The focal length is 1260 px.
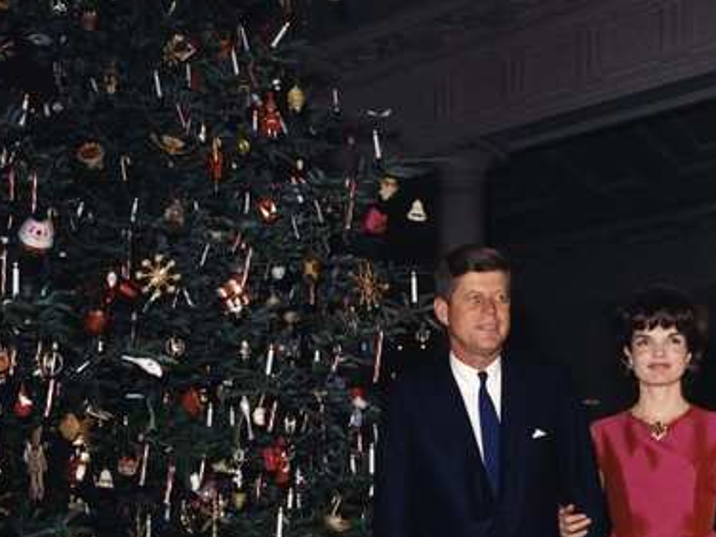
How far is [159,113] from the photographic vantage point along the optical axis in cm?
493

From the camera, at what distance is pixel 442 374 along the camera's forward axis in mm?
3542

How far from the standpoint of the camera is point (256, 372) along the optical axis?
4663mm

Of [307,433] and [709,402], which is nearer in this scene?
[307,433]

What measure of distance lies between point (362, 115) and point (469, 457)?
2.52 meters

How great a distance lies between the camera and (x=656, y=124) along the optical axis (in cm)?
1588

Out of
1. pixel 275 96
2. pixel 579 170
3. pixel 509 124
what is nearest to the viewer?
pixel 275 96

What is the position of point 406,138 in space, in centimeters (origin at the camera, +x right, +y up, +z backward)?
(52, 139, -1352)

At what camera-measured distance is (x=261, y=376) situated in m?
4.64

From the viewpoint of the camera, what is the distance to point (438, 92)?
43.7 ft

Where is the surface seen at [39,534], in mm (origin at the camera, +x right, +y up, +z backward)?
(-1030, -860, -4106)

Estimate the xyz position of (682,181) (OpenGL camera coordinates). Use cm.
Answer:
(462, 124, -1775)

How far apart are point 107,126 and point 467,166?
27.9 feet

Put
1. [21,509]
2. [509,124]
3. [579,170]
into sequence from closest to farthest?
[21,509] → [509,124] → [579,170]

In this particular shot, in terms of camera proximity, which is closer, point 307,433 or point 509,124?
point 307,433

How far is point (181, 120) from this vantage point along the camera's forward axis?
4916 mm

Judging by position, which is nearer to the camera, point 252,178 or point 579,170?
point 252,178

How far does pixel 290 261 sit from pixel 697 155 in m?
13.0

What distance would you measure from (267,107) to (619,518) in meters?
2.24

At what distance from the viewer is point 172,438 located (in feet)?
14.9

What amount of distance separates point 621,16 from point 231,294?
8023mm

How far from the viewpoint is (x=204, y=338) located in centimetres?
474

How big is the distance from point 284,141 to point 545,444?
2.10m
